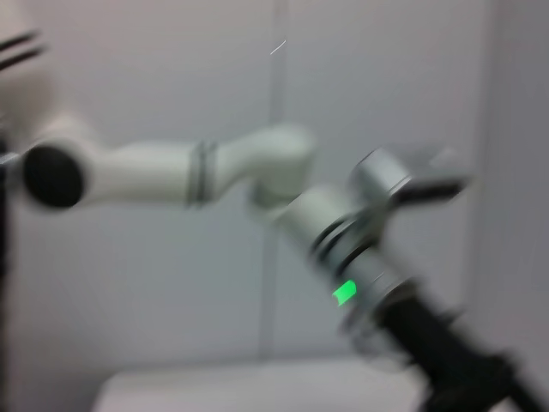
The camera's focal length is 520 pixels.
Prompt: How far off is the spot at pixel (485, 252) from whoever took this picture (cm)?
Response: 83.2 centimeters

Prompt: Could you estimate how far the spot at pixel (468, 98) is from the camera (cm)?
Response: 82.0 centimeters

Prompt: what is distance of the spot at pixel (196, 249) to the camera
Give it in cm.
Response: 77.3 centimeters

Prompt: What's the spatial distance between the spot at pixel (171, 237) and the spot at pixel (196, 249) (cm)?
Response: 4.1 centimeters

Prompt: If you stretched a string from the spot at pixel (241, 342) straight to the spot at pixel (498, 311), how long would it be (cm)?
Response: 39.5 centimeters

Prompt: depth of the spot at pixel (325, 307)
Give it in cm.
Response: 84.3 centimeters

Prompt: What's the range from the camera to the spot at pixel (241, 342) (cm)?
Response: 81.8 centimeters

